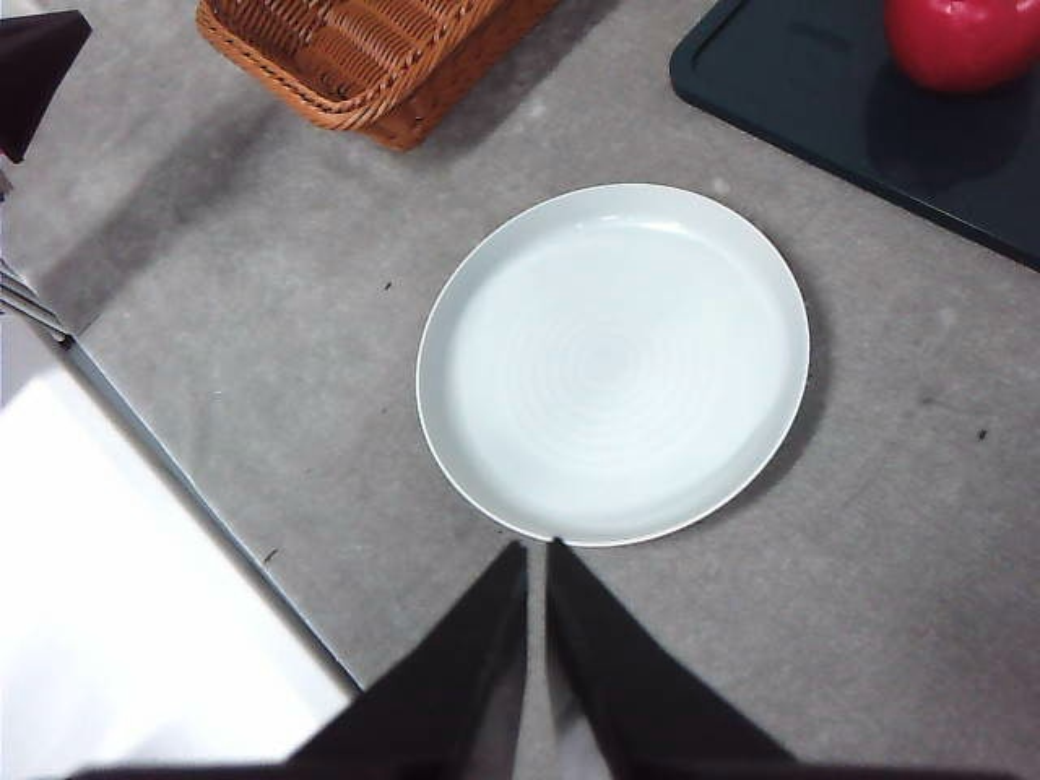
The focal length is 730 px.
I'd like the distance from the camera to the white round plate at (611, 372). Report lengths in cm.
Roughly 35.3 centimeters.
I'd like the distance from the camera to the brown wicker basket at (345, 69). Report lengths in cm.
Roughly 48.6 centimeters.
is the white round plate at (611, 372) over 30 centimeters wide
Nope
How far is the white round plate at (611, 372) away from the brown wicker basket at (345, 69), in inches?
About 11.5 inches apart.
